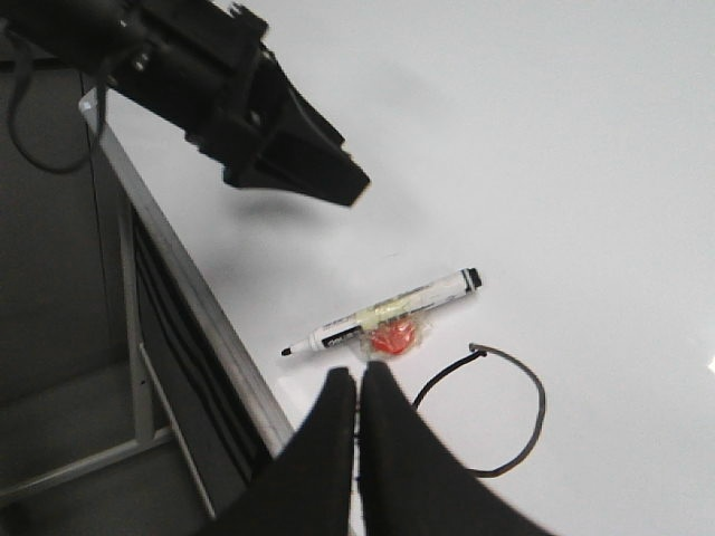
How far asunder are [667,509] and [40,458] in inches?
52.23

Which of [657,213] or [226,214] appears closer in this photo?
[657,213]

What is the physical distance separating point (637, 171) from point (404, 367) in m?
0.20

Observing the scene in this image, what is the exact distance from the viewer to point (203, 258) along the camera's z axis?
0.46 m

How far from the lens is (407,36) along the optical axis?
501 millimetres

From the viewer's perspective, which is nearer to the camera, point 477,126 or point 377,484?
point 377,484

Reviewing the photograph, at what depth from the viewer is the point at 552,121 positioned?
0.40 meters

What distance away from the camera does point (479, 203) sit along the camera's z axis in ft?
1.26

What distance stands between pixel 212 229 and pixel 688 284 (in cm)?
35.2

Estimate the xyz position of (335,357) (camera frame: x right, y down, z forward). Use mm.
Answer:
(-18, 68, 367)

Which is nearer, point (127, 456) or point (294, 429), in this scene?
point (294, 429)

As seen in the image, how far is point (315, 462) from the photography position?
0.251ft

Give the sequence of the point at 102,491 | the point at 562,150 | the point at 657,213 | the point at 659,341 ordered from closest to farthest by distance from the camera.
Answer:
the point at 659,341 < the point at 657,213 < the point at 562,150 < the point at 102,491

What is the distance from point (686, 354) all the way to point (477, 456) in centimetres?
12.4

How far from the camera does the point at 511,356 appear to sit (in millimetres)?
326

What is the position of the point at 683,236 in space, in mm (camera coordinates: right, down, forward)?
(188, -12, 323)

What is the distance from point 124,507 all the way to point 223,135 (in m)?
1.14

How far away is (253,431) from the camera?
0.38 metres

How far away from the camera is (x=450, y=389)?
33.1 centimetres

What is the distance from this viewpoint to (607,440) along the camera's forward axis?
0.29 meters

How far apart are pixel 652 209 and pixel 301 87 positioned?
326 millimetres

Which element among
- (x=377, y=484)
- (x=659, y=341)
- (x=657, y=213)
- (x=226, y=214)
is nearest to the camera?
(x=377, y=484)

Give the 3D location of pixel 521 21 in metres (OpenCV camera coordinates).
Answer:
(0.132, -0.194, 0.456)
